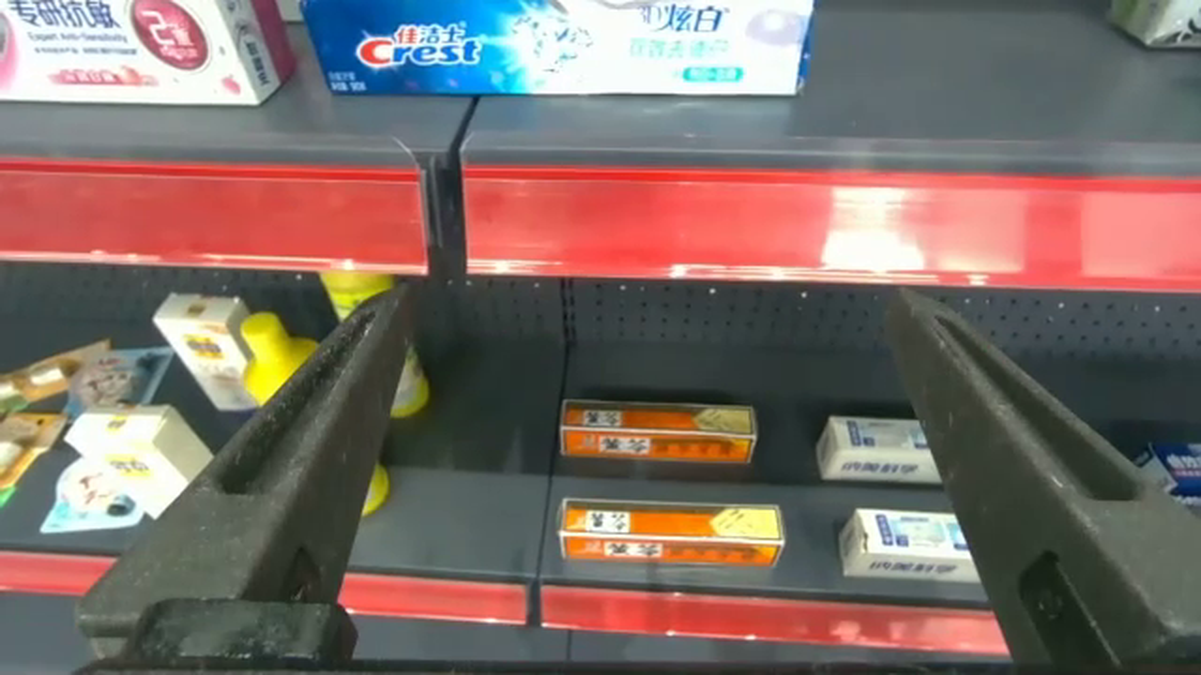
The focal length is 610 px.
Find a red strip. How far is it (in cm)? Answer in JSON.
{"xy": [836, 625], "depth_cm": 53.3}
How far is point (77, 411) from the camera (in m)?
0.652
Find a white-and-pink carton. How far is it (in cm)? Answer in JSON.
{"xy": [184, 53], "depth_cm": 24.2}
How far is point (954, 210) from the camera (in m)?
0.222
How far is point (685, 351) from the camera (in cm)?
70.2
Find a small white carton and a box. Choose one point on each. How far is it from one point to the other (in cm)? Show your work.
Small white carton: pixel (903, 544), depth ≈ 50.2 cm
Box: pixel (706, 47), depth ≈ 24.6 cm
Difference in the image plane ≈ 35.3 cm
Depth difference = 50.2 - 24.6 = 25.6 cm
Total distance = √(difference in the image plane² + depth difference²) = √(35.3² + 25.6²) = 43.6 cm
